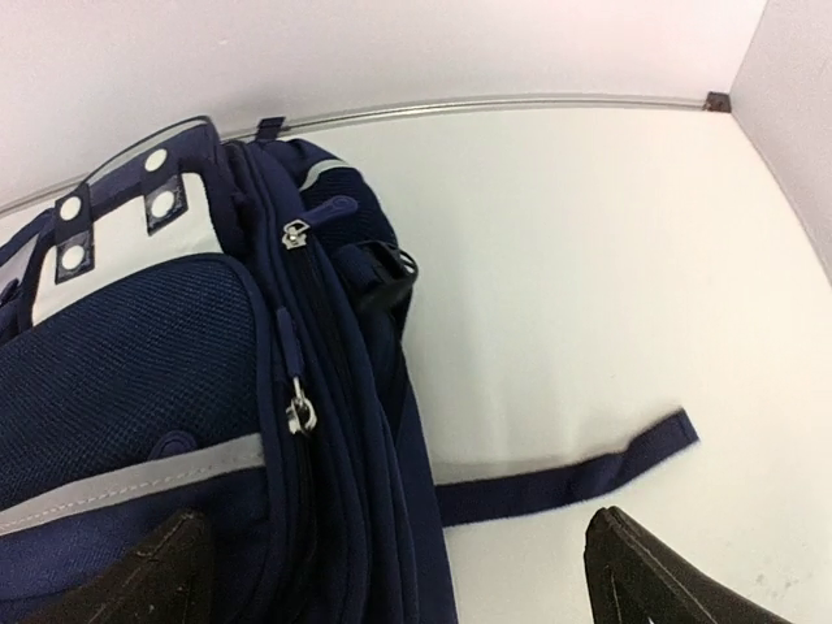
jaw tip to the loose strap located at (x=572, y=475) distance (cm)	16.6
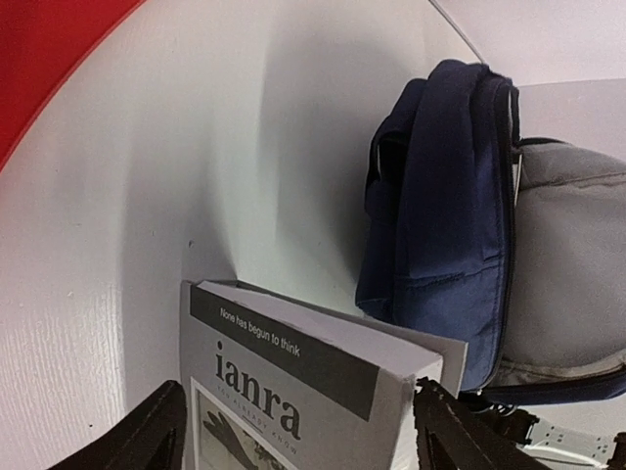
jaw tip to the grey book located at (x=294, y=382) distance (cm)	2.6
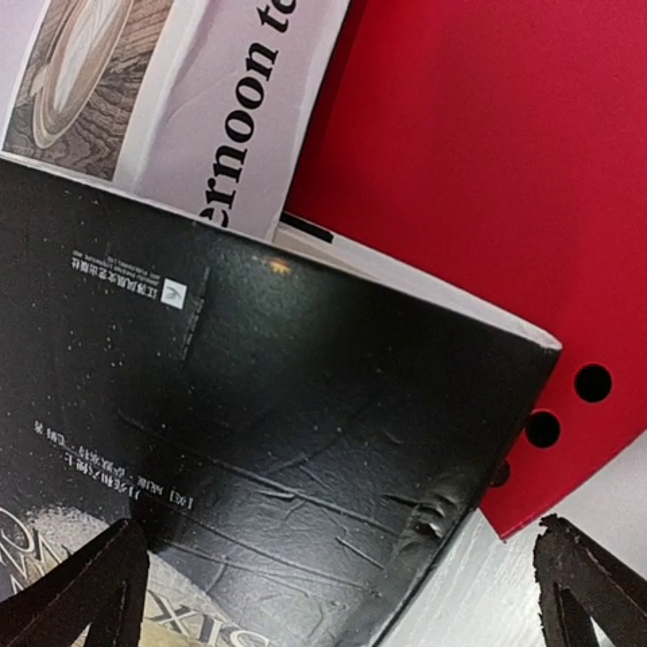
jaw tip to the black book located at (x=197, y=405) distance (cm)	4.7
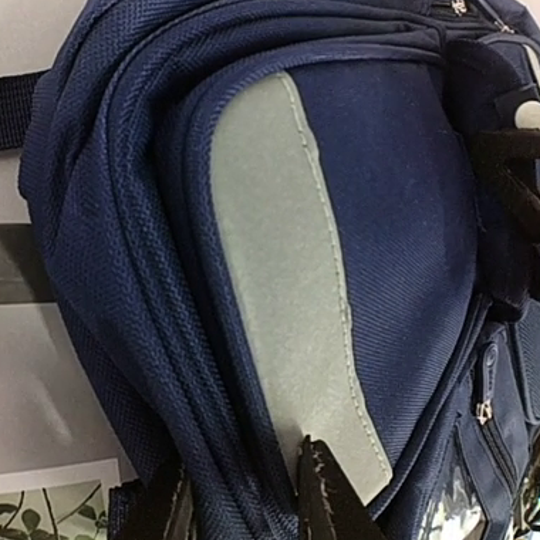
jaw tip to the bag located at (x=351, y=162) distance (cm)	6.8
